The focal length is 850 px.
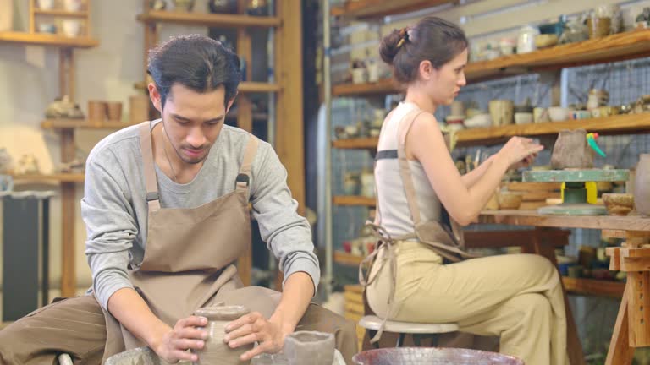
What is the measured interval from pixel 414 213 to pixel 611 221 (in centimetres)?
66

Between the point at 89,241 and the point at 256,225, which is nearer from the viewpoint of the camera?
the point at 89,241

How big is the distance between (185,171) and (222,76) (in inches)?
12.0

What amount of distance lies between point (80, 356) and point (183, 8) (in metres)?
4.37

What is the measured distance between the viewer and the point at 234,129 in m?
2.34

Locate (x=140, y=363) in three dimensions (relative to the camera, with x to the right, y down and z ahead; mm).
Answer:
(-384, 377, 1774)

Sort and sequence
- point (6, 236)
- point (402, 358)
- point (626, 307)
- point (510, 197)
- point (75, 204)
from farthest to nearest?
point (75, 204) → point (6, 236) → point (510, 197) → point (626, 307) → point (402, 358)

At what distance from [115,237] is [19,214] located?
11.3 feet

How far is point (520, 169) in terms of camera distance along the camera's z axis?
4148 millimetres

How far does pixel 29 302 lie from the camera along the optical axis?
5.18 metres

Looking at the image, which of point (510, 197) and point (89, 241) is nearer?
point (89, 241)

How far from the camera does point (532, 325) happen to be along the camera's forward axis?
2.75 m

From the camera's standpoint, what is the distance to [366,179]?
5504 millimetres

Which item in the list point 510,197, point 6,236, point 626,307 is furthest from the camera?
point 6,236

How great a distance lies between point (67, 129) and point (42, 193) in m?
0.76

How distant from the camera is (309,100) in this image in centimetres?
680

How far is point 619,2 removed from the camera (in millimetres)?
4059

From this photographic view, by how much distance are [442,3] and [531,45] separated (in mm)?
1421

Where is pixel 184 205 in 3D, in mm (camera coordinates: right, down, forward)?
(-367, 61, 2236)

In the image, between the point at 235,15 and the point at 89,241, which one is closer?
the point at 89,241

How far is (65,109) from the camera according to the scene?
18.9 ft

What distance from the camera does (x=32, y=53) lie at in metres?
6.00

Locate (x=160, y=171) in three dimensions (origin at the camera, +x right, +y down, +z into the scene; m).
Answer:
(-0.43, -0.03, 2.21)
